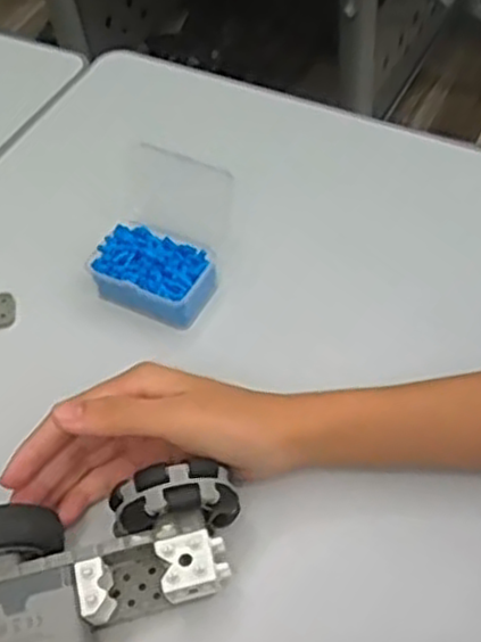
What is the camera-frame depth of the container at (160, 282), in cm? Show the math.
Edge pixels: (95, 251), (211, 298)
Real span parallel to the image plane ≈ 8.0 cm
Span in the image = √((211 - 95)² + (298 - 251)²) = 125 px
Focal length ≈ 790 px
Distance = focal length × real span / span in the image = 790 × 8.0 / 125 = 50.6 cm
